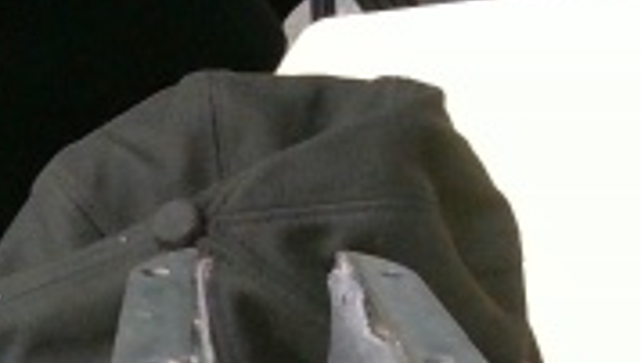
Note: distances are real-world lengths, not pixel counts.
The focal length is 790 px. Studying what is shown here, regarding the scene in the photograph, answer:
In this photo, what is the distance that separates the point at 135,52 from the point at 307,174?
3.864 ft

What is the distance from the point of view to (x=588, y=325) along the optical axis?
0.436 metres

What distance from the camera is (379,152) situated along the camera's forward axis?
283 millimetres

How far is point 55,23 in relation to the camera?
1.274 m

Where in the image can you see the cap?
(282, 213)

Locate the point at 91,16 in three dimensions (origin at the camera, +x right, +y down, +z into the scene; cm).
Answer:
(-38.9, -28.0, 131.7)

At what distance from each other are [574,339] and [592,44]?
8.71 inches

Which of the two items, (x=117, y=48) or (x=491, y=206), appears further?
(x=117, y=48)

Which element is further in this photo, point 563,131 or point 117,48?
point 117,48

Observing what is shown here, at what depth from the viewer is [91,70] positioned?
1.327m

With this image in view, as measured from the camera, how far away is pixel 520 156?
53.7 centimetres

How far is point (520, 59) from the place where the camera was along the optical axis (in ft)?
1.953

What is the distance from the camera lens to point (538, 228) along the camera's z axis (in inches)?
19.48

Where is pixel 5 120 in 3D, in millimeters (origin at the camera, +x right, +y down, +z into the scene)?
(-513, -102, 1230)

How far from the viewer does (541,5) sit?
619 millimetres

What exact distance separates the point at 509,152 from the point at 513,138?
0.012 m

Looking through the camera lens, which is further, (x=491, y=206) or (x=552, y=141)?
(x=552, y=141)

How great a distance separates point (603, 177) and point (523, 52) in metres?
0.141
